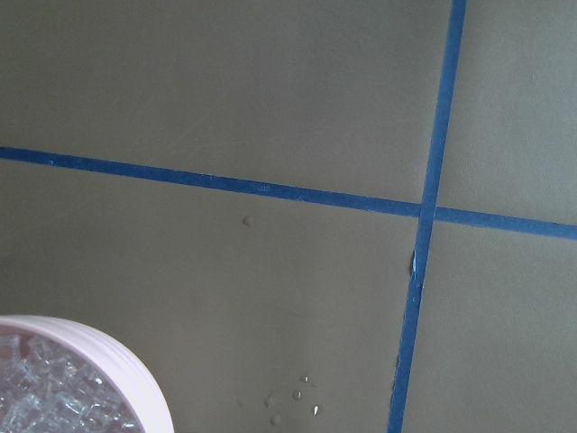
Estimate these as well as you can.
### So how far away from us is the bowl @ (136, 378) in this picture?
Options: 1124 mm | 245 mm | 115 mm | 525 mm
245 mm

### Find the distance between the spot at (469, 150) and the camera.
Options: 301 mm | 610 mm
301 mm

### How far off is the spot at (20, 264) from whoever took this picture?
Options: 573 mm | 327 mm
327 mm

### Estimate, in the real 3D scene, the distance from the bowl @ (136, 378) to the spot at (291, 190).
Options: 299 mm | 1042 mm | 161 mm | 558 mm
161 mm

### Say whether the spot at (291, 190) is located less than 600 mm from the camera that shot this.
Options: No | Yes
Yes

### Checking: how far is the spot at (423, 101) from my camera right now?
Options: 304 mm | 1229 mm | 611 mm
304 mm

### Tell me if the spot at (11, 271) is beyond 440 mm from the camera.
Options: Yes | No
No

